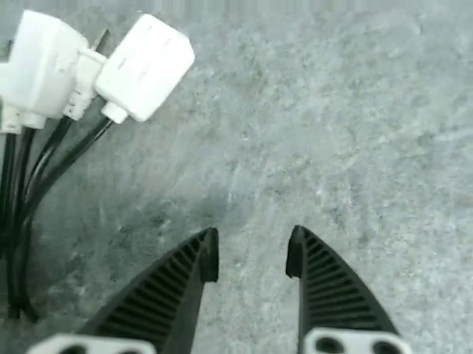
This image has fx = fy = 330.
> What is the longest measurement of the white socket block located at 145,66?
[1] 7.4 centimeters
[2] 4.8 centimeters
[2] 4.8 centimeters
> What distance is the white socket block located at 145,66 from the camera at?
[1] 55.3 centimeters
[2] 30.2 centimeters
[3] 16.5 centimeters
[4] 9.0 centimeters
[3] 16.5 centimeters
